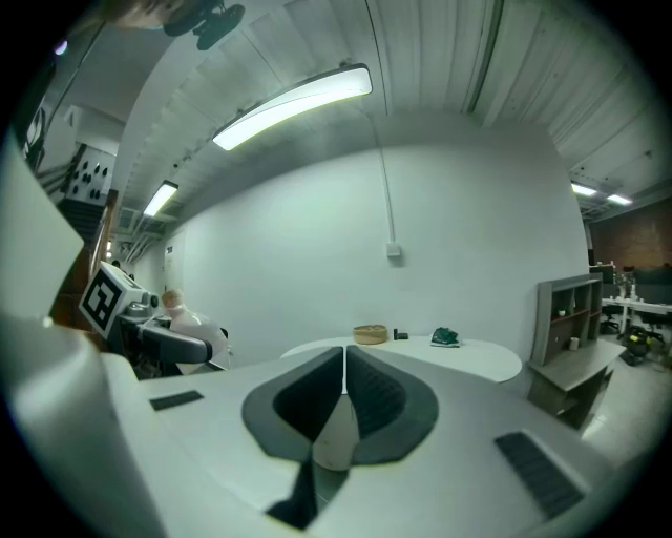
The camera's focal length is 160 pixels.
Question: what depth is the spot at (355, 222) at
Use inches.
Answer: About 44.8 in

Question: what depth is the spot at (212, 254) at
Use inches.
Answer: About 66.3 in

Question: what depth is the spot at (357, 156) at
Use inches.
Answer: About 45.4 in

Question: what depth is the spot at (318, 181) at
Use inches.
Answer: About 49.2 in

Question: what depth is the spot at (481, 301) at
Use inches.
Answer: About 33.3 in

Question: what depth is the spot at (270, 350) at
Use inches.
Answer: About 52.6 in

